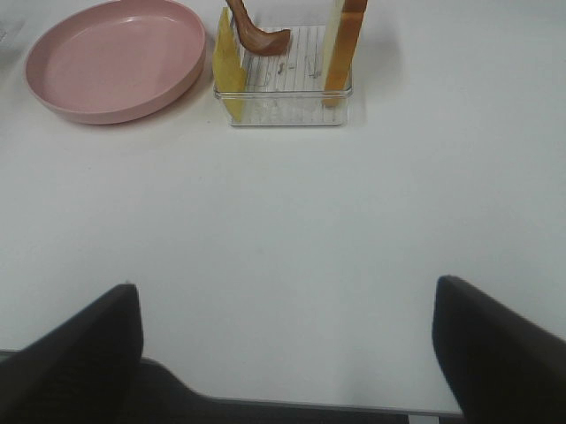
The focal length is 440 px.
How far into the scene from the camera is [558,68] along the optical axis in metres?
0.465

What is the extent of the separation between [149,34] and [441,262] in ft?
1.412

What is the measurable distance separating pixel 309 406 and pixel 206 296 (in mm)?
112

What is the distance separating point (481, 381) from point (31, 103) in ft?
1.761

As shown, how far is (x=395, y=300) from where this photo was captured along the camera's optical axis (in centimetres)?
33.6

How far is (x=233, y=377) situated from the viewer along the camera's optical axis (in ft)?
1.033

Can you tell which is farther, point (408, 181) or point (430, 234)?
point (408, 181)

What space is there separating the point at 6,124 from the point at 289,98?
12.33 inches

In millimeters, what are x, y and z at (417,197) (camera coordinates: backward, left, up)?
(-387, -118, -2)

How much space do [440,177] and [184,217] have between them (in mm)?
233

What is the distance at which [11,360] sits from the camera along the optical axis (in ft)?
0.264

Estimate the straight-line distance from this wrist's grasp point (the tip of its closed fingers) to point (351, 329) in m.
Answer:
0.223

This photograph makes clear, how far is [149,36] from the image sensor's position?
54.3cm

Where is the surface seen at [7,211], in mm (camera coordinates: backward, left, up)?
(-415, 256, -15)

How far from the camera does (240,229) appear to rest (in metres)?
0.383

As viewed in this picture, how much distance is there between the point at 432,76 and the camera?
0.474 metres

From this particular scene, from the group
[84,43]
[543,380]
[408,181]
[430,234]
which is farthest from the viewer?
[84,43]

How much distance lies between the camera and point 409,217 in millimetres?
377

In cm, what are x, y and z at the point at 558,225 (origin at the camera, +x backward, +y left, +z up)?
(-36.1, -22.3, -2.5)

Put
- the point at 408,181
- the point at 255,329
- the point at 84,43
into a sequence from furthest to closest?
the point at 84,43, the point at 408,181, the point at 255,329

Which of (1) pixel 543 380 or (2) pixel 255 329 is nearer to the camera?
(1) pixel 543 380

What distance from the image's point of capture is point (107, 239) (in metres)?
0.389

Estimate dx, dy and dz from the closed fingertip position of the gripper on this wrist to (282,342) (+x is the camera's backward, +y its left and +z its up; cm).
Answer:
(-20.5, 0.1, -7.7)

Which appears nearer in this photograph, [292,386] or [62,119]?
[292,386]

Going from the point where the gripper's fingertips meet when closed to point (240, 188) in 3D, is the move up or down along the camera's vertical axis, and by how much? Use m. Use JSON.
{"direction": "up", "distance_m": 0.038}

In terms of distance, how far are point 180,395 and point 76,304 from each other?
0.116m

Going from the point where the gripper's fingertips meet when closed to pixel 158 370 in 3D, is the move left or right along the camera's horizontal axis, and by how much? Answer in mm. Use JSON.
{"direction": "left", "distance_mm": 90}
